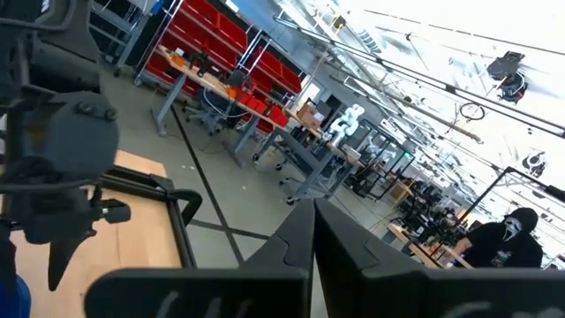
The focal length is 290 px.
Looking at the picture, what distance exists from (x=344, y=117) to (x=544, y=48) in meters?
2.197

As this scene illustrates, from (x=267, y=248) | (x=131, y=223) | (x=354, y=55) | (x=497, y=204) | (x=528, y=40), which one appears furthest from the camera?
(x=354, y=55)

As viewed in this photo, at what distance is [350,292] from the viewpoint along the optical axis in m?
0.064

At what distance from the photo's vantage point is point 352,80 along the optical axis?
5.095 m

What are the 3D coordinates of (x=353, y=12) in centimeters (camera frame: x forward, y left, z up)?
(475.0, -118.3, 247.4)

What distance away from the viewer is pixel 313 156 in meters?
3.614

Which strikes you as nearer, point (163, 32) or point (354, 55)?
point (163, 32)

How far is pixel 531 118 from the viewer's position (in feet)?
11.652

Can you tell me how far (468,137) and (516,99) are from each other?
86.5 cm

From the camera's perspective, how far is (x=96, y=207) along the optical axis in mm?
292

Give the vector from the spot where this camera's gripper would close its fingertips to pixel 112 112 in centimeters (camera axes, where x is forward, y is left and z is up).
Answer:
(16.6, 17.6, 6.5)

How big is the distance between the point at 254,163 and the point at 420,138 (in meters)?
2.739

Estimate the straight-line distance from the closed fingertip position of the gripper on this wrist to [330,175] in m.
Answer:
3.898

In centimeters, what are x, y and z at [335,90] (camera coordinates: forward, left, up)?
(506.2, -92.5, 124.7)

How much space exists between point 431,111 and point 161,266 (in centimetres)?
499.6

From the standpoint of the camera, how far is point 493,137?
422.8 cm

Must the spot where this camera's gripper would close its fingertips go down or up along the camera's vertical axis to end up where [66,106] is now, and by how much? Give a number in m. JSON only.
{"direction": "up", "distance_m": 0.066}

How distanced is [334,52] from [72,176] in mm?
5223

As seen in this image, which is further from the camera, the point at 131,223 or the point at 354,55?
the point at 354,55

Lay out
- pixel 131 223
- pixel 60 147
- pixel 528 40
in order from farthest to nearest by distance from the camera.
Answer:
pixel 528 40, pixel 131 223, pixel 60 147

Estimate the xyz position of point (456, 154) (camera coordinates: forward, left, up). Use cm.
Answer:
(442.1, -270.8, 10.7)

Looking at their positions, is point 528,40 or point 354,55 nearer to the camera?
point 528,40

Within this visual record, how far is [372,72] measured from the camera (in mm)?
4964

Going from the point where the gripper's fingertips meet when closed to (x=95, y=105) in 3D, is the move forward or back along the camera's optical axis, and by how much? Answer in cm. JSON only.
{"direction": "forward", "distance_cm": 15.4}

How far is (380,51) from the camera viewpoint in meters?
4.829

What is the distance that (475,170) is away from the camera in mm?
4302

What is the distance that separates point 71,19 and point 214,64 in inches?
121.23
